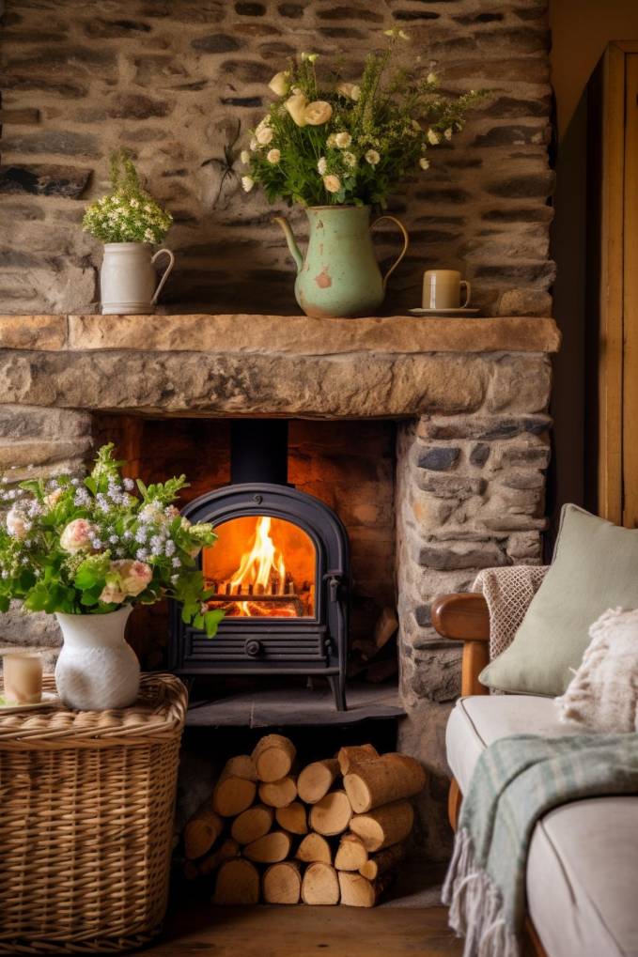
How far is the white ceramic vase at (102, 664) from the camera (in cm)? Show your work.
Opposite edges: (97, 614), (97, 711)
Real span ~ 22.5 cm
Apparent span = 711 - 614 = 97 px
Focal length ~ 1010 px
Distance = focal length * real span / apparent span = 1010 * 22.5 / 97 = 234.3 cm
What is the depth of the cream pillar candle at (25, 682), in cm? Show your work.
Opposite edges: (22, 651), (22, 705)
Real span ~ 12.5 cm
Apparent span = 705 - 651 = 54 px
Distance = focal length * real span / apparent span = 1010 * 12.5 / 54 = 233.8 cm
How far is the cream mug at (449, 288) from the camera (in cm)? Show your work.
Opposite edges: (422, 290), (471, 290)
Real span ~ 13.8 cm
Apparent span = 471 - 422 = 49 px
Distance = focal length * real span / apparent span = 1010 * 13.8 / 49 = 284.4 cm
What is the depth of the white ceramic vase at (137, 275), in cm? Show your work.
Opposite edges: (99, 269), (172, 269)
Real span ~ 20.3 cm
Apparent span = 172 - 99 = 73 px
Distance = focal length * real span / apparent span = 1010 * 20.3 / 73 = 280.9 cm
